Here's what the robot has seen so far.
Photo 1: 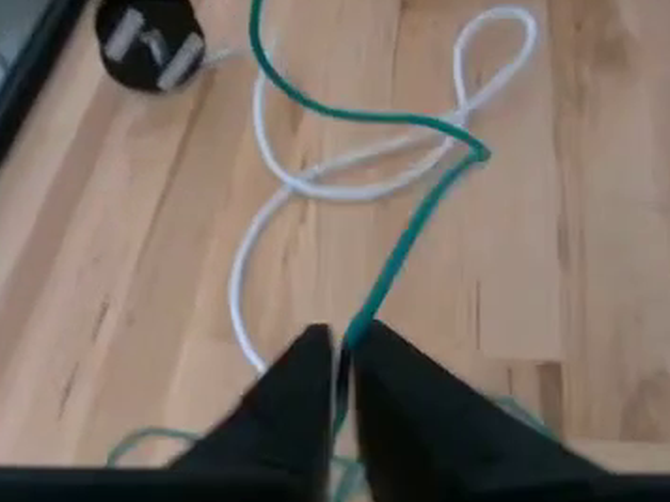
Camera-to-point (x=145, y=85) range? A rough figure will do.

The range from the camera to point (x=145, y=85) is 40 cm.

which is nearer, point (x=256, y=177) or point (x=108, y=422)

Looking at point (x=256, y=177) and point (x=108, y=422), what sits nearer the lens is point (x=108, y=422).

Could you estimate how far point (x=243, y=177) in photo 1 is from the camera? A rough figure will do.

From the lens, point (x=243, y=177) in photo 1 is about 35 cm away.

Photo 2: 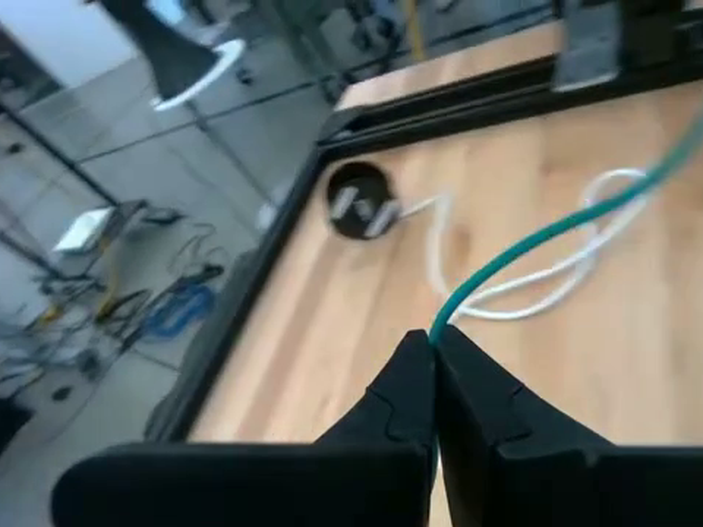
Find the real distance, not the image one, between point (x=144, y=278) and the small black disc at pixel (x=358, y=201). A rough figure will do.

Measured point to point, point (x=144, y=278) and the small black disc at pixel (x=358, y=201) are 217 cm apart.

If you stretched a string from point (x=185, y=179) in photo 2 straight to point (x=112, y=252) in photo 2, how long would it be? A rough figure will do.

Measured in 3D, the distance from point (x=185, y=179) in photo 2 to point (x=112, y=252) in photo 2 is 59 cm.

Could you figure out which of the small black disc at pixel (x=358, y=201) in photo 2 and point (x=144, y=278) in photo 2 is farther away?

For the small black disc at pixel (x=358, y=201) in photo 2 versus point (x=144, y=278) in photo 2, the deeper object is point (x=144, y=278) in photo 2.

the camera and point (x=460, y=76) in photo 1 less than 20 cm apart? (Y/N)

N.

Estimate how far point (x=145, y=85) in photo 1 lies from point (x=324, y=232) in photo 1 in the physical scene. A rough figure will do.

The actual distance between point (x=324, y=232) in photo 1 and point (x=145, y=85) in photo 1 is close to 17 cm.

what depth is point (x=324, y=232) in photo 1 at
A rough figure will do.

Along the camera's viewing axis, point (x=324, y=232) in photo 1 is 32 cm out.

